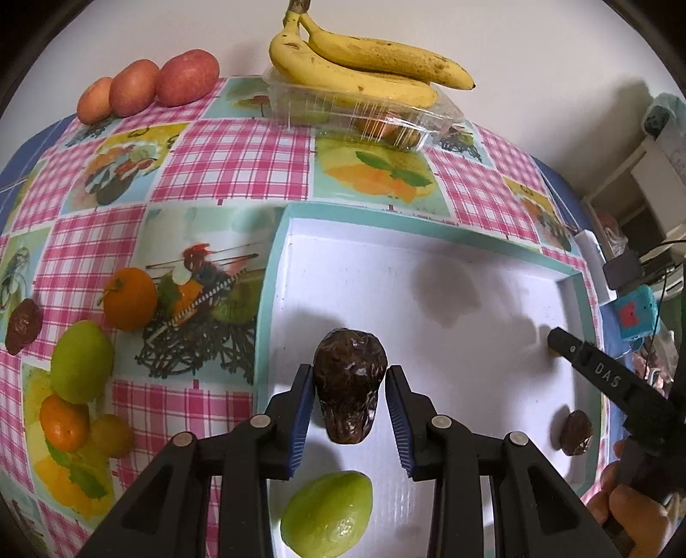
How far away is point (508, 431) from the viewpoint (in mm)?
149

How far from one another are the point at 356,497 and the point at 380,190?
0.650 ft

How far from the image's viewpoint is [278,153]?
18.4 centimetres

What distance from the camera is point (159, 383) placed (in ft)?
0.375

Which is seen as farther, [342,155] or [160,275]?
[342,155]

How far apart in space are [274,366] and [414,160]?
0.219 meters

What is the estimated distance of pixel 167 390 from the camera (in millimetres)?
114

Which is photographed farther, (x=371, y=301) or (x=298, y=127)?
(x=298, y=127)

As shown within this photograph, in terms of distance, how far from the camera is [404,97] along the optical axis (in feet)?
0.580

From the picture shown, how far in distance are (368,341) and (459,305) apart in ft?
0.297

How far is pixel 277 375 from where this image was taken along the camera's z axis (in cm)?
12.9

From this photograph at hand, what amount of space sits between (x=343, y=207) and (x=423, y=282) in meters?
0.072

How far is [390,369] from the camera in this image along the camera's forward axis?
112 mm

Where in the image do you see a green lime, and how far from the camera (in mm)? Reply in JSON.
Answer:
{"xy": [328, 520], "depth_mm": 82}

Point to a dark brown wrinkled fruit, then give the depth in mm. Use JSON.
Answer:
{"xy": [350, 382], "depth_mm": 105}

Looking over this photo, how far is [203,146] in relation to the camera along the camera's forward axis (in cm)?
17.1

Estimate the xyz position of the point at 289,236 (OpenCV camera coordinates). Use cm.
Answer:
(-3.5, -3.9, 15.1)

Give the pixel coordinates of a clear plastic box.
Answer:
(365, 112)

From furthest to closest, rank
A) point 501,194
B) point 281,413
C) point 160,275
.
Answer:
point 501,194 → point 160,275 → point 281,413

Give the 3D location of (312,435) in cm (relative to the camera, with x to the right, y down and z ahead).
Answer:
(-1.8, 6.9, 12.3)
